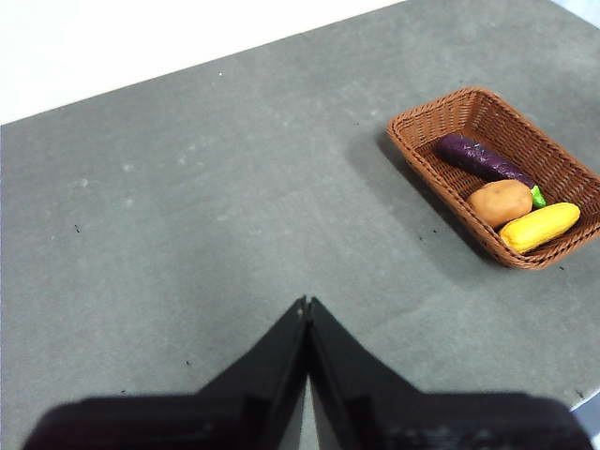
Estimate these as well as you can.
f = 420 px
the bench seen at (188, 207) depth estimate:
61.5 cm.
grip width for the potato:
7.5 cm.
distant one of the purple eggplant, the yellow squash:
The purple eggplant.
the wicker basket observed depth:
63.8 cm.
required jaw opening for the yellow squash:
4.1 cm.
